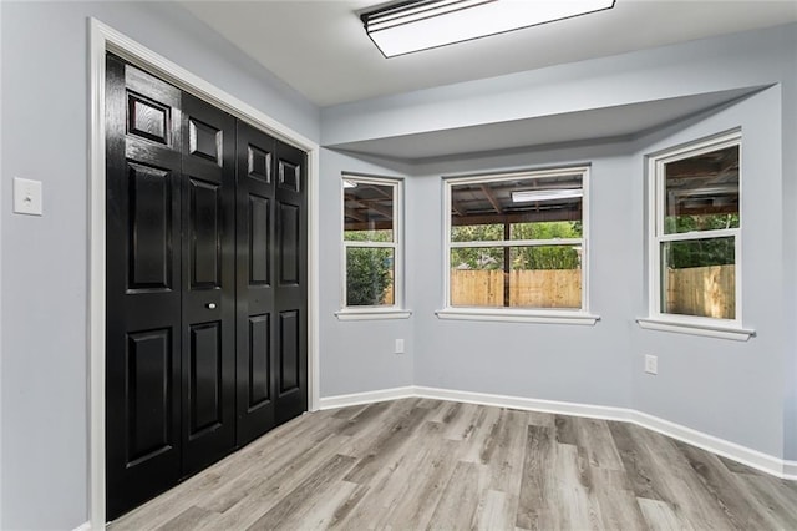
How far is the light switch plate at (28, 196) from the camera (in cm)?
148.5
